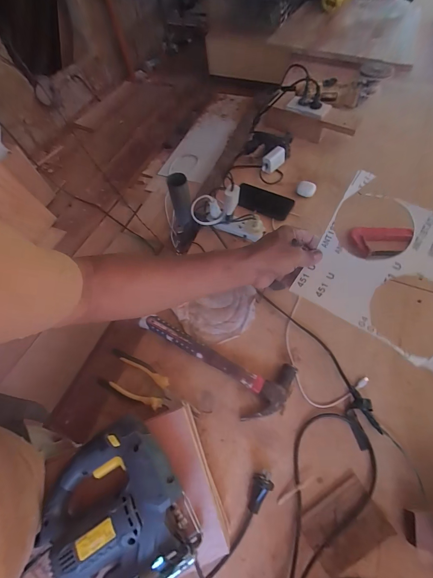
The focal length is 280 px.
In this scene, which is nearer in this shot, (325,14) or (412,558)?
(412,558)

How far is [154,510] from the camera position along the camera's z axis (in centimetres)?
36.1

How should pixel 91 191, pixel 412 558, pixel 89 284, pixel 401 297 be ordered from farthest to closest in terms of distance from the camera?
pixel 91 191
pixel 401 297
pixel 412 558
pixel 89 284

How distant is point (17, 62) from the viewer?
6.018ft

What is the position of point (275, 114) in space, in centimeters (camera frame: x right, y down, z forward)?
(18.3, -54.3, 84.8)

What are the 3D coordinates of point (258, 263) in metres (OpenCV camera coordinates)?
(0.055, -0.033, 0.361)

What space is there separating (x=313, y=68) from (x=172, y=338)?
3.906 ft

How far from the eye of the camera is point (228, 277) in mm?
370

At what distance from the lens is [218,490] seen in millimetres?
459

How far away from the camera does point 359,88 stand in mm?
870

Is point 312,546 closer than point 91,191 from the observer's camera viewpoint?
Yes

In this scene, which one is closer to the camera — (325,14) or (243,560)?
(243,560)

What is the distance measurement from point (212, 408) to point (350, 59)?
1279mm

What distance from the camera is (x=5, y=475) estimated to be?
0.294 metres

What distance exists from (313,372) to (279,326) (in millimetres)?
109

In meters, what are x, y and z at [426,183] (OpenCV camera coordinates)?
(0.622, -0.312, 0.805)

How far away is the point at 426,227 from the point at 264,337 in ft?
1.070

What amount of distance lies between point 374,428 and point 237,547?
0.963ft

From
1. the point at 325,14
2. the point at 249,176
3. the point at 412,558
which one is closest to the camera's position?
the point at 412,558

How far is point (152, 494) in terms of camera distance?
36.8 centimetres

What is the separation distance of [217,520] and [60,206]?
195.2cm

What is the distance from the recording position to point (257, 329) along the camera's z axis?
0.573 m

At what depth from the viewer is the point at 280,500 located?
448 mm
